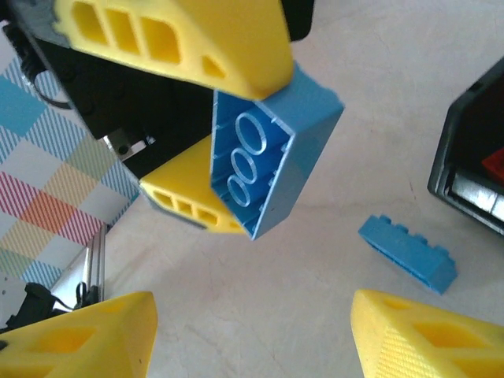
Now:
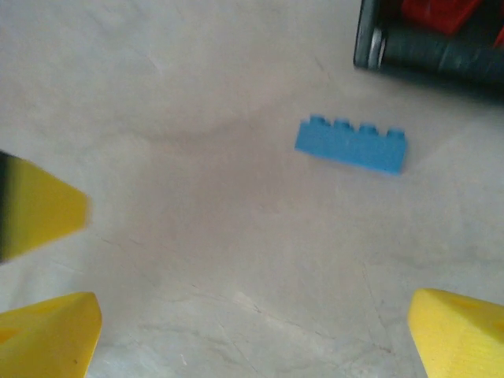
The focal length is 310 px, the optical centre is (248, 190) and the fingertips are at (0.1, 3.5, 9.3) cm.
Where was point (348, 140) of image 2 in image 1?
[399, 239]
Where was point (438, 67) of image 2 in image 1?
[491, 211]
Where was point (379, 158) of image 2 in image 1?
[417, 262]
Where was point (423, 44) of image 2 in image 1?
[478, 188]
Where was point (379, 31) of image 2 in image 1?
[447, 169]
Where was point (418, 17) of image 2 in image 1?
[498, 175]
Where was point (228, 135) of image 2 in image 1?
[321, 213]
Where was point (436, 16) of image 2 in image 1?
out of view
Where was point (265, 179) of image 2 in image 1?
[331, 254]
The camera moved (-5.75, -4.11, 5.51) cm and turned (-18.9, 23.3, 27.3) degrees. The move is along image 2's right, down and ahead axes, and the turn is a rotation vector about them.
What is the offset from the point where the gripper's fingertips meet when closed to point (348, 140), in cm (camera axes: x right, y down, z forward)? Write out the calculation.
In image 1: (399, 239)
Lens distortion: small
With the camera's turn undone = (399, 239) rotated by (18.9, -23.3, -27.3) degrees = (250, 97)
Parallax in x = 250 − 348 = -98 px
Pixels from centre = 250 − 248 = 2 px
Depth = (focal length × move right − pixels from centre × move ahead) / parallax = (310 × (-5.75) − 2 × 5.51) / (-98) = (-1782.5 − 11.02) / (-98) = -1793.52 / (-98) = 18.3 cm
Right of the camera = (x − centre x) × depth / focal length = (348 − 248) × 18.3 / 310 = 5.9 cm
Down from the camera = (y − centre y) × depth / focal length = (140 − 190) × 18.3 / 310 = -3.0 cm
From the fingertips = (right, down, depth) − fingertips = (5.9, -3.0, 18.3) − (0.1, 3.5, 9.3) = (5.8, -6.5, 9.0) cm
Would the fingertips close on that exact spot? no
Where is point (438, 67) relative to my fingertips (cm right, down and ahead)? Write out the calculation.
In image 1: (491, 211)
Lens distortion: small
With the camera's turn undone = (491, 211) rotated by (18.9, -23.3, -27.3) degrees = (306, 40)
Parallax in x = 306 − 438 = -132 px
Pixels from centre = 306 − 248 = 58 px
Depth = (focal length × move right − pixels from centre × move ahead) / parallax = (310 × (-5.75) − 58 × 5.51) / (-132) = (-1782.5 − 319.58) / (-132) = -2102.08 / (-132) = 15.9 cm
Right of the camera ≈ 9.9 cm
Down from the camera ≈ -6.4 cm
From the fingertips = (right, down, depth) − fingertips = (9.9, -6.4, 15.9) − (0.1, 3.5, 9.3) = (9.8, -9.9, 6.6) cm
Would the fingertips close on that exact spot? no
